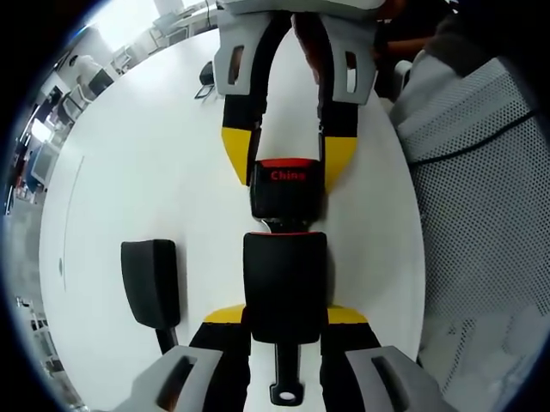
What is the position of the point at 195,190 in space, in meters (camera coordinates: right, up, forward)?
(-0.078, 0.025, 0.148)

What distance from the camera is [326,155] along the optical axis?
109 mm

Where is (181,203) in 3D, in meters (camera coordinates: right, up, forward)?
(-0.092, 0.013, 0.147)

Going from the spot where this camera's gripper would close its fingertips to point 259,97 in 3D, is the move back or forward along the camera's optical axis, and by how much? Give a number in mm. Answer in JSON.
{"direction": "back", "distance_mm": 22}

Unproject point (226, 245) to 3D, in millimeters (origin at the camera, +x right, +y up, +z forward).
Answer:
(-44, -21, 137)

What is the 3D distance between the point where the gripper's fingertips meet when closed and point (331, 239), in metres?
0.057

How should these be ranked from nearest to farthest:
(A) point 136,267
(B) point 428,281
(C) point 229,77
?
(C) point 229,77
(A) point 136,267
(B) point 428,281

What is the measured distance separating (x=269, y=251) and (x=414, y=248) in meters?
0.126

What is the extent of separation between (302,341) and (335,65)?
16.7 centimetres

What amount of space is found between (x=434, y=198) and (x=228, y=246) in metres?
0.200

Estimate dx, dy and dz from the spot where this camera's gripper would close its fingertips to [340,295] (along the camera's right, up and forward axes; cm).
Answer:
(4.0, 0.0, 0.9)

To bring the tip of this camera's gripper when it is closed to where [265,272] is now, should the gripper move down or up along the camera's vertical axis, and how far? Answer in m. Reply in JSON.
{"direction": "up", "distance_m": 0.028}

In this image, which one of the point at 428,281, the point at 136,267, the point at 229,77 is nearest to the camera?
the point at 229,77

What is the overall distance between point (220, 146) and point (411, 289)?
218 millimetres

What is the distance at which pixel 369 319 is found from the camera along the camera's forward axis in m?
0.118

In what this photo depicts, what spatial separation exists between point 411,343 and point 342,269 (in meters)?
0.111

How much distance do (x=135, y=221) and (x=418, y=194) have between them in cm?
30.3

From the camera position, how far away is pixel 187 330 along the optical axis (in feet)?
0.398

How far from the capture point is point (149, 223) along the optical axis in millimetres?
144

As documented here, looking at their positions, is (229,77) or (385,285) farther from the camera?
(385,285)

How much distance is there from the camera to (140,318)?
10.2 centimetres

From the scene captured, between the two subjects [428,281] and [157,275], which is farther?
[428,281]

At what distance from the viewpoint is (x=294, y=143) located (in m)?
0.154

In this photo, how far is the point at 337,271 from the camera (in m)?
0.129

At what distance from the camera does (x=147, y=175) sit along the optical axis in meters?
0.157

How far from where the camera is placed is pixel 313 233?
103 mm

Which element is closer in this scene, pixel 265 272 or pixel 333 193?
pixel 265 272
